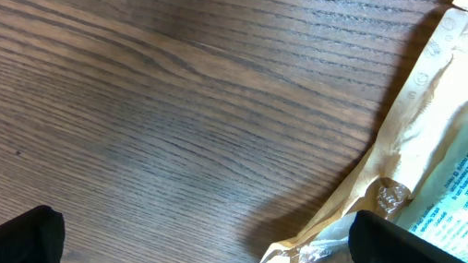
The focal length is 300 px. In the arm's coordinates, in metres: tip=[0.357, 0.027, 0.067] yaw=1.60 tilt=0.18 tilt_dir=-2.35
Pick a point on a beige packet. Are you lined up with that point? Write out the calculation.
Beige packet: pixel (451, 84)
Where the gripper would land: (218, 136)
Error right in the image ~ 0.100 m
Error up in the image ~ 0.036 m
Image right, in the arm's axes = (cos(yaw), sin(yaw)) = (cos(1.60), sin(1.60)) = (-0.029, 1.000)
Image up, in the arm's axes = (-sin(yaw), cos(yaw)) = (-1.000, -0.029)
Move = error right * image right + error up * image up = 0.100 * (-0.029, 1.000) + 0.036 * (-1.000, -0.029) = (-0.039, 0.099) m
Target = tip + move = (0.357, 0.027) + (-0.039, 0.099) = (0.318, 0.126) m
Distance to move = sqrt((-0.039)**2 + 0.099**2) = 0.106 m
Lined up (within 0.02 m)? 0.106 >= 0.02, so no
